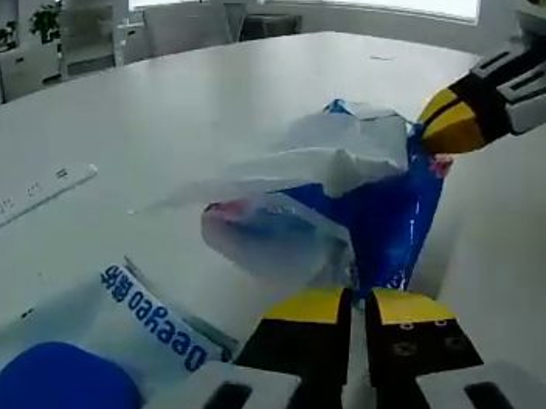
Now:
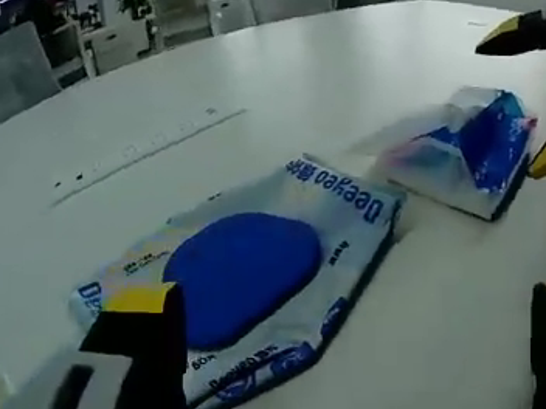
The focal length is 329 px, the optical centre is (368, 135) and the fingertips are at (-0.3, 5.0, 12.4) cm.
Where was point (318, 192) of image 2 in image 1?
[132, 323]
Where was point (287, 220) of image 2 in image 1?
[98, 358]
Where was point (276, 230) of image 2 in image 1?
[86, 369]
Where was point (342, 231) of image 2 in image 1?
[158, 381]
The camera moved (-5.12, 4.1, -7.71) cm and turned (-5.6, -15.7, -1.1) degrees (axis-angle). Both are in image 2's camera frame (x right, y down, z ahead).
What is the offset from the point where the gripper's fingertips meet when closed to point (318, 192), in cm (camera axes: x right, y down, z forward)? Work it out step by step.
In image 1: (132, 323)
Lens distortion: too large to triangulate
Depth by eye: about 22.8 cm
Right of the camera: about -3.5 cm
Down from the camera: about 4.1 cm
From the fingertips = (right, down, depth) - fingertips = (-3.5, 4.1, 22.8) - (-0.3, 5.0, 12.4) = (-3.2, -0.9, 10.4) cm
Would the fingertips close on that exact spot? no
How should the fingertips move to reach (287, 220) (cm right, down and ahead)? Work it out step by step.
In image 1: (98, 358)
Lens distortion: too large to triangulate
Depth by eye: about 20.8 cm
Right of the camera: about -5.4 cm
Down from the camera: about 5.7 cm
From the fingertips = (right, down, depth) - fingertips = (-5.4, 5.7, 20.8) - (-0.3, 5.0, 12.4) = (-5.1, 0.7, 8.4) cm
Would the fingertips close on that exact spot? no
